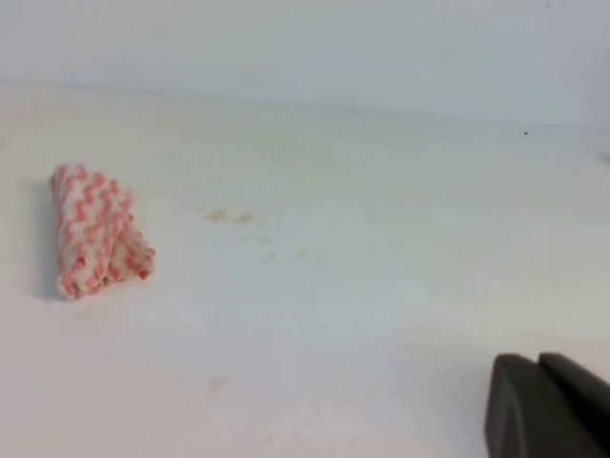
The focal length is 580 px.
estimated depth of the surface at [220, 314] ... 36.1 cm.
distance the surface at [193, 408] to the surface at [82, 65] ... 44.0 cm.
estimated depth of the surface at [538, 330] ... 39.1 cm.
estimated depth of the surface at [214, 309] ... 36.3 cm.
the surface at [182, 216] camera depth ... 44.0 cm.
camera-to-surface at [193, 408] distance ... 30.8 cm.
measured distance the surface at [214, 309] to the surface at [220, 314] ... 0.5 cm.
